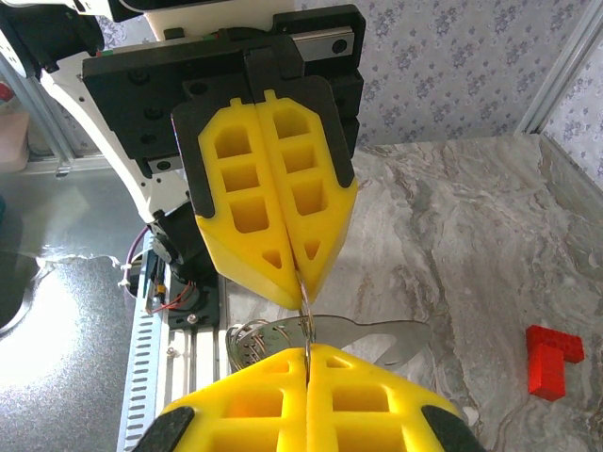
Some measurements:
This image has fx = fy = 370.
The camera sees the surface at 150,212 at a depth of 43.6 cm.
A string stretched from the surface at 45,125 to the surface at 200,236 would measure 43.8 cm.
The surface at 336,413 lies at a distance from the surface at 2,119 of about 95.8 cm.
